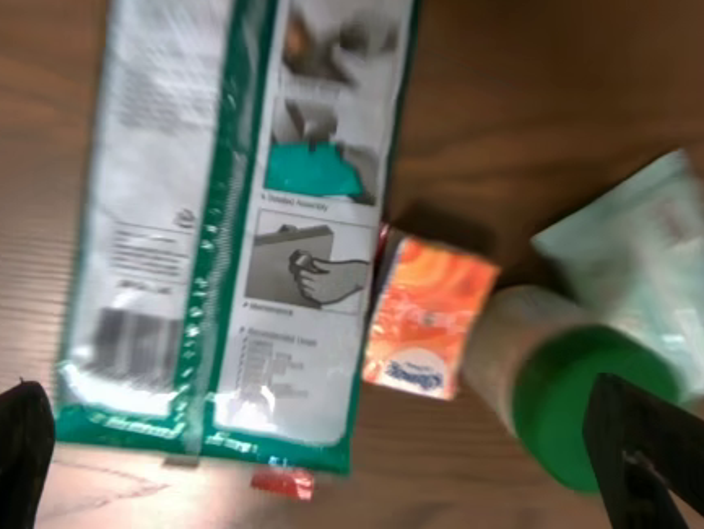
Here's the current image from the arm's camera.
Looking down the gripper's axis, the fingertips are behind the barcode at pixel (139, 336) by 11.9 centimetres.
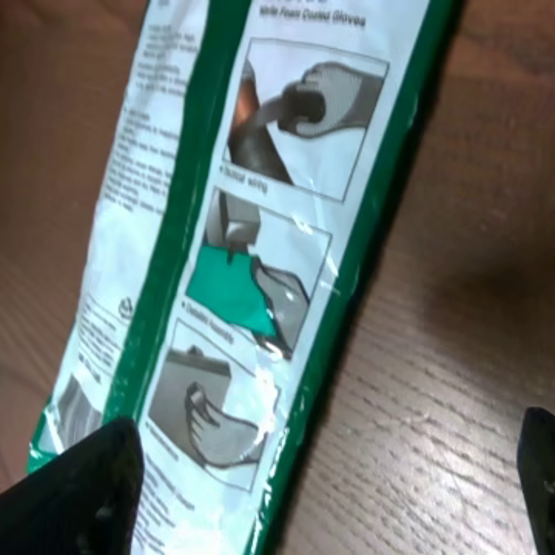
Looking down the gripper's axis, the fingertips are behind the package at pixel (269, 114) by 8.5 centimetres.
